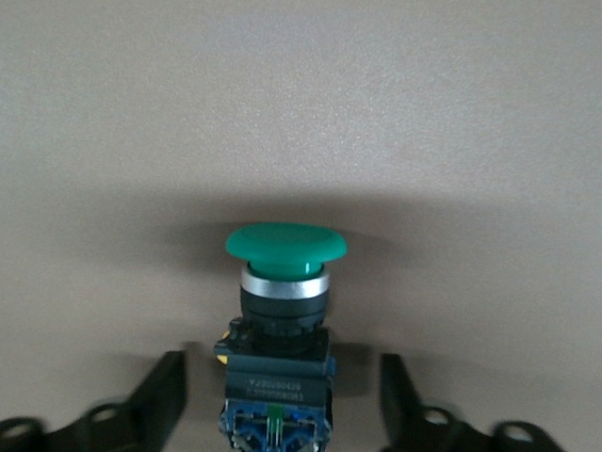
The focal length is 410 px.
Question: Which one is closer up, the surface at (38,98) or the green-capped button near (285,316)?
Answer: green-capped button near (285,316)

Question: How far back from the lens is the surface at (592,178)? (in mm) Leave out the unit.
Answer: 143

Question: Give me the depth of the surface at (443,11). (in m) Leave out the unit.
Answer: 0.141

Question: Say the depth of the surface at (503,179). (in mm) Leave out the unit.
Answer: 146

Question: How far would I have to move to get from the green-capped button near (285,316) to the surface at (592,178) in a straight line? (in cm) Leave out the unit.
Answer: 12.0

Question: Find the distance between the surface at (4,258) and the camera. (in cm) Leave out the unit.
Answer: 16.5

